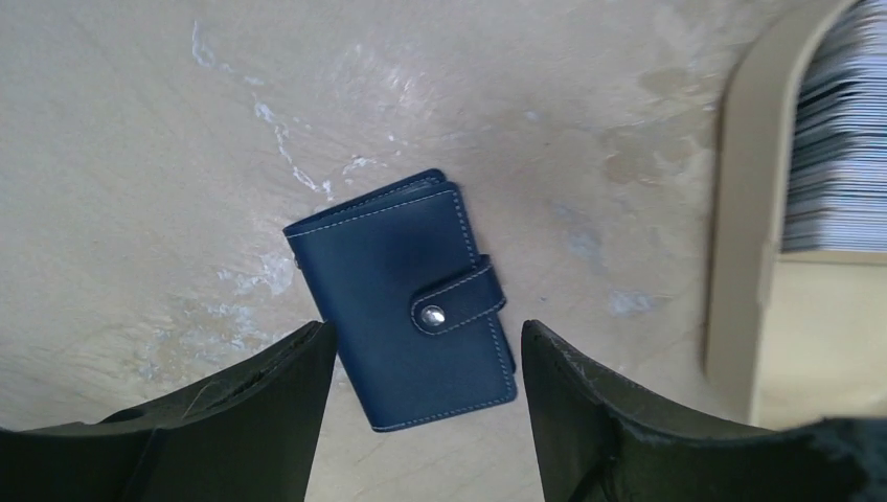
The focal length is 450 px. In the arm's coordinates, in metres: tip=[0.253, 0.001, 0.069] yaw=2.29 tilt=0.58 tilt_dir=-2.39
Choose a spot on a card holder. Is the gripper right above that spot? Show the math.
Card holder: at (399, 274)
Where the gripper would land: (433, 289)
Offset right in the picture ≈ -0.014 m
Offset up in the picture ≈ 0.005 m
Picture right, in the arm's axes = (cos(yaw), sin(yaw)) = (cos(2.29), sin(2.29)) = (-0.659, 0.752)
Picture up, in the arm's axes = (-sin(yaw), cos(yaw)) = (-0.752, -0.659)
Move = offset right × picture right + offset up × picture up = -0.014 × (-0.659, 0.752) + 0.005 × (-0.752, -0.659) = (0.005, -0.014) m
New position = tip + move = (0.253, 0.001) + (0.005, -0.014) = (0.258, -0.013) m
Length of the move = √(0.005² + (-0.014)²) = 0.015 m
Lined up (within 0.02 m)? 0.015 < 0.02, so yes
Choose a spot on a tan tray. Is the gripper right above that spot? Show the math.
Tan tray: at (796, 350)
Where the gripper would land: (433, 289)
Offset right in the picture ≈ 0.170 m
Offset up in the picture ≈ -0.032 m
Picture right, in the arm's axes = (cos(yaw), sin(yaw)) = (cos(2.29), sin(2.29)) = (-0.659, 0.752)
Picture up, in the arm's axes = (-sin(yaw), cos(yaw)) = (-0.752, -0.659)
Move = offset right × picture right + offset up × picture up = 0.170 × (-0.659, 0.752) + (-0.032) × (-0.752, -0.659) = (-0.088, 0.149) m
New position = tip + move = (0.253, 0.001) + (-0.088, 0.149) = (0.165, 0.150) m
Length of the move = √((-0.088)² + 0.149²) = 0.173 m
Lined up (within 0.02 m)? 0.173 ≥ 0.02, so no
